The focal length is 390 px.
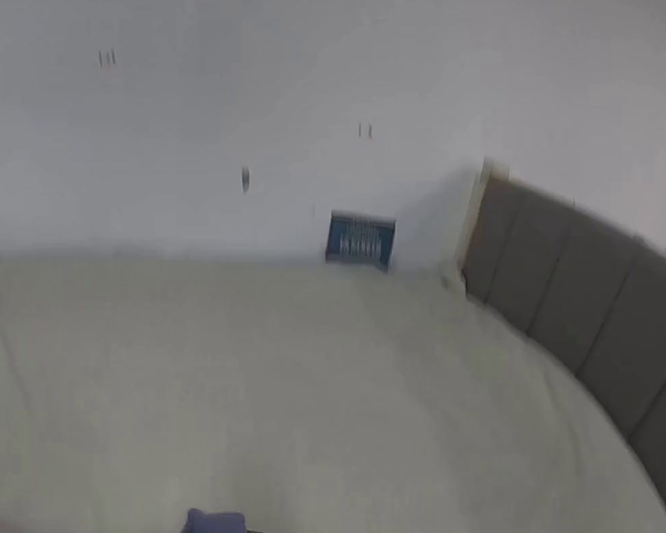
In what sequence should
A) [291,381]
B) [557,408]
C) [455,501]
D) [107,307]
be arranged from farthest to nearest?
1. [107,307]
2. [557,408]
3. [291,381]
4. [455,501]

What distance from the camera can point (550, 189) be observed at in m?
1.130

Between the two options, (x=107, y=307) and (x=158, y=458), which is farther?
(x=107, y=307)

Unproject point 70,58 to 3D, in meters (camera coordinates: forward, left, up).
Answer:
(0.697, 0.555, 0.539)

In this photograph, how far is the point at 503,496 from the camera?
1.184 ft

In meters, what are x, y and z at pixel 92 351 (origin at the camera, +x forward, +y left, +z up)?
(0.452, 0.331, -0.106)

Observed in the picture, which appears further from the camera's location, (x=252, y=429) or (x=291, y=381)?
(x=291, y=381)

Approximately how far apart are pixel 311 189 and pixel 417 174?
0.285 metres

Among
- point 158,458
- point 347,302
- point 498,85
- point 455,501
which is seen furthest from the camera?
point 498,85

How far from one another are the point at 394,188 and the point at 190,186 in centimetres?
51.1

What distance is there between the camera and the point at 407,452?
403mm

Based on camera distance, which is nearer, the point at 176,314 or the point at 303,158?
the point at 176,314

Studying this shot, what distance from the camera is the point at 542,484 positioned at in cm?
38.5

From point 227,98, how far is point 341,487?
0.827 meters

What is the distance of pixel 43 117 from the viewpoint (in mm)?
720

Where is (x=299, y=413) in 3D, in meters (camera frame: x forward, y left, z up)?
(0.431, 0.037, -0.172)

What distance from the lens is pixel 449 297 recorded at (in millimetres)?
915

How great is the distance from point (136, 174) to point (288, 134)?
1.217 feet

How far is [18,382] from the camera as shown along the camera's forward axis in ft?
1.161

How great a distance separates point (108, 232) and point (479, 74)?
105.3 cm

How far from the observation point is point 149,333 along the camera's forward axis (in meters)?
0.525

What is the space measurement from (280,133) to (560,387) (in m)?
0.777

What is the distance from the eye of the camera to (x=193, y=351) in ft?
1.661
